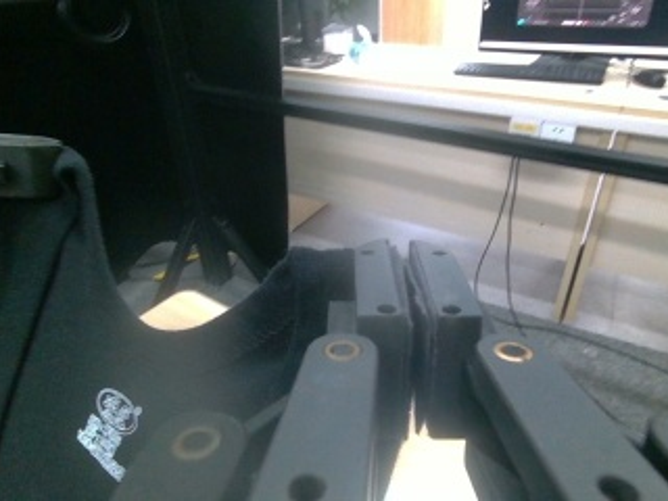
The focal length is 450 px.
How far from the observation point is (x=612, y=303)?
1.536 metres

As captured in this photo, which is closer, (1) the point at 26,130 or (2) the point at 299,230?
(1) the point at 26,130

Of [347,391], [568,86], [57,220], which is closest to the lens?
[347,391]

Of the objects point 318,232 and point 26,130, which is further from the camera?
point 318,232

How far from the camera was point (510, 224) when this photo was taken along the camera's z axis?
1380 millimetres

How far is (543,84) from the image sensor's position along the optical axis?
4.097 ft

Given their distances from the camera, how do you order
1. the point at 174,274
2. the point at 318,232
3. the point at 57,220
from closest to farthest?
the point at 57,220
the point at 174,274
the point at 318,232

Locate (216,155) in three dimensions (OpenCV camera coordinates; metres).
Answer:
(-0.372, -0.301, 1.459)

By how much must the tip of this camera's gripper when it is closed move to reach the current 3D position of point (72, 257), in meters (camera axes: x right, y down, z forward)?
(-0.134, -0.005, 0.100)

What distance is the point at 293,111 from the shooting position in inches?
45.13

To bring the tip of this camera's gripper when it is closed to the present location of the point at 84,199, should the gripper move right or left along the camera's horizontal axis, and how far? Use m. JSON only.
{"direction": "left", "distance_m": 0.125}

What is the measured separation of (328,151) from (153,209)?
2.133 ft

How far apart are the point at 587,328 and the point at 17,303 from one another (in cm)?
159.3

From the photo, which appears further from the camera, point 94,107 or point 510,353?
point 94,107

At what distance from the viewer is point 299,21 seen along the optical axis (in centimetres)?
182.1

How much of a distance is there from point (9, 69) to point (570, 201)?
150.9 centimetres

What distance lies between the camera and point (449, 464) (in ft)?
1.409

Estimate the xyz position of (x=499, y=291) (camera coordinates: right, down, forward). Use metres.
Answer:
(0.609, 0.150, 1.628)

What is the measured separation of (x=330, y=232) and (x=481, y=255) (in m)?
0.661

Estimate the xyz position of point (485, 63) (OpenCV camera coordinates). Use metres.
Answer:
(0.482, -0.594, 1.412)

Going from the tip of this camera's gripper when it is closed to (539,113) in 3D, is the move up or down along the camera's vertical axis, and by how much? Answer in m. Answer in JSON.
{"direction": "up", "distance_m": 0.370}

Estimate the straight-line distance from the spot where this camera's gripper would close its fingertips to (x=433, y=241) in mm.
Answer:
1880

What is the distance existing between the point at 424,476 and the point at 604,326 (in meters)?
1.310

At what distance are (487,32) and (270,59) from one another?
0.769m

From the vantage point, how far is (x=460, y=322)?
0.251ft

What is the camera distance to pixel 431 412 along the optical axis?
0.081 m

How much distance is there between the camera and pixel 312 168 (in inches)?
66.78
